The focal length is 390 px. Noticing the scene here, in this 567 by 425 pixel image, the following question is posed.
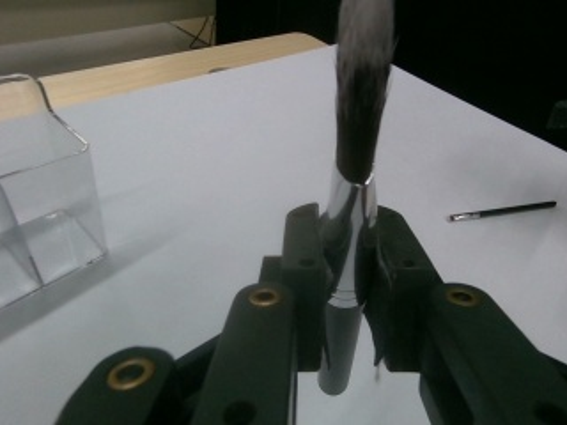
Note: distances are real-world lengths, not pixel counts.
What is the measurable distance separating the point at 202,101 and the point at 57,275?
0.817ft

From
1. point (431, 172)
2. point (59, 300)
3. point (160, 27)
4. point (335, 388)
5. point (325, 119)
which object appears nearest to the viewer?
point (335, 388)

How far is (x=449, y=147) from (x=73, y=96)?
42.9 centimetres

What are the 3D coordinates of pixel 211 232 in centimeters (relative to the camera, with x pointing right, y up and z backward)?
(-5.3, -1.5, -29.1)

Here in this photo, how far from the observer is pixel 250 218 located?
309mm

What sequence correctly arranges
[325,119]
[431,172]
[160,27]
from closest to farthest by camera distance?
[431,172] → [325,119] → [160,27]

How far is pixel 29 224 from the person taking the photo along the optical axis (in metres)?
0.203

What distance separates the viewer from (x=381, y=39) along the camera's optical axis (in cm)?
5.9

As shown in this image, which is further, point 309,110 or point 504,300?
point 309,110

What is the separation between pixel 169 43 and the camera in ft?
6.407

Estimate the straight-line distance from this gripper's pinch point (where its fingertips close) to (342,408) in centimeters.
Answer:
14.5

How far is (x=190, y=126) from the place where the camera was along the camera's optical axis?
1.263ft

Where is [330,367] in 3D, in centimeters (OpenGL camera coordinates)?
(1.4, -4.4, -10.9)

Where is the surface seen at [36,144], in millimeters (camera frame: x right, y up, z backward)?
(-142, 39, -229)

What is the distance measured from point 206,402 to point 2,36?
1610 millimetres

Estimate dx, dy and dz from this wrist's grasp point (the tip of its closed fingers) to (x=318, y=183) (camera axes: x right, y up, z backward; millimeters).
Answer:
(16, 35, -244)

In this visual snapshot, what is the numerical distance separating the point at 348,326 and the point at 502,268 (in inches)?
11.16

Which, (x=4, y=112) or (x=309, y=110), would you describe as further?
(x=309, y=110)

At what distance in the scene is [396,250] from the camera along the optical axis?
0.269 ft

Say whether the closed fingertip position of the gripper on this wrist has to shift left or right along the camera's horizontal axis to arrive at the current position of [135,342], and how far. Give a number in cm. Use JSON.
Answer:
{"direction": "left", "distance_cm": 9.9}

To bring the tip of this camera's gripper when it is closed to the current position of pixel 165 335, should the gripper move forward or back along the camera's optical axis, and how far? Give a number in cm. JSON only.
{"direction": "forward", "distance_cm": 11.5}

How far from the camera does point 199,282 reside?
0.258m

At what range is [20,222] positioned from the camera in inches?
7.82

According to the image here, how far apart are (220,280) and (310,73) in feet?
1.211

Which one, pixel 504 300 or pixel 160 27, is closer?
pixel 504 300

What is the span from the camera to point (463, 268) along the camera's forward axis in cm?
31.1

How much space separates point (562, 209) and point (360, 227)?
0.429m
